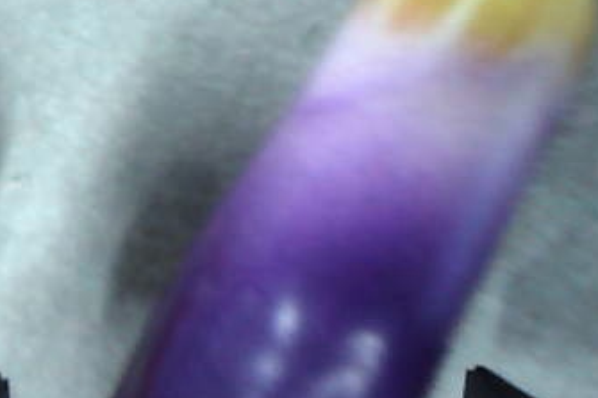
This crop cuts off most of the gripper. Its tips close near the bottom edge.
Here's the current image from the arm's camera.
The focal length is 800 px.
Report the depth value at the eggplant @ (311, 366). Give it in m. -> 0.102 metres.
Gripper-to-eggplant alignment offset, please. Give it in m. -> Right by 0.009 metres, then up by 0.016 metres.
